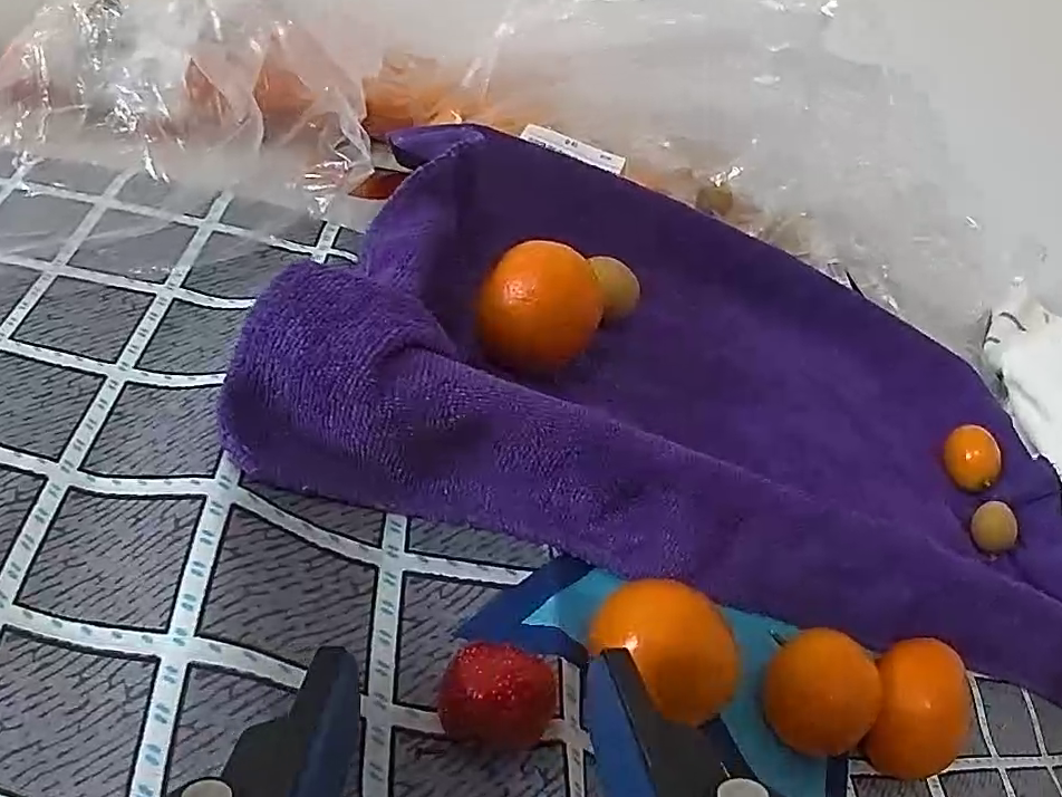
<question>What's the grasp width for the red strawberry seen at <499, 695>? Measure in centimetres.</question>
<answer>2.3 cm</answer>
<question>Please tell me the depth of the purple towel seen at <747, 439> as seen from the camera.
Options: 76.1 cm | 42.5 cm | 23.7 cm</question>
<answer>23.7 cm</answer>
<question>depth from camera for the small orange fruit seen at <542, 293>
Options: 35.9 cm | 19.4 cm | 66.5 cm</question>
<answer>19.4 cm</answer>
